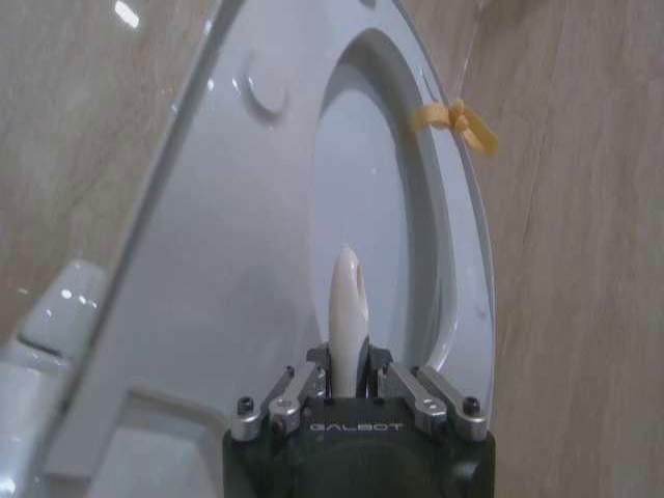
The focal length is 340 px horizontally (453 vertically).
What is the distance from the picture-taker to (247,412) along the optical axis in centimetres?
12.3

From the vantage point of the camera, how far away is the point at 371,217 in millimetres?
393

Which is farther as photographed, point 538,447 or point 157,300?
point 538,447

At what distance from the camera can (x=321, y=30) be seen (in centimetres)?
31.2

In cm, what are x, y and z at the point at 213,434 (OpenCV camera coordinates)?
(-7.6, 8.7, 21.1)

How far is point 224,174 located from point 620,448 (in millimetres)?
631

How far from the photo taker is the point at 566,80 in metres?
0.76

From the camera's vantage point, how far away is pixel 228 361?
20.9cm

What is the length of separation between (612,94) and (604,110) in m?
0.03

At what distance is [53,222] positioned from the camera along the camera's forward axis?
41.2cm

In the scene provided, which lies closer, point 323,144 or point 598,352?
point 323,144

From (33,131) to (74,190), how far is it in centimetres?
6.2

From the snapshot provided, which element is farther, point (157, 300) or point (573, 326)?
point (573, 326)

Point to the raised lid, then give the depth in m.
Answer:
(208, 260), 0.200 m

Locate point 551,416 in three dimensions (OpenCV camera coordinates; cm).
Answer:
(37.7, 21.5, 57.3)

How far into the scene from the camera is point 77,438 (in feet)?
0.58

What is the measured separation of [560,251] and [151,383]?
0.72 meters

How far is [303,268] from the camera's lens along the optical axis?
0.769ft
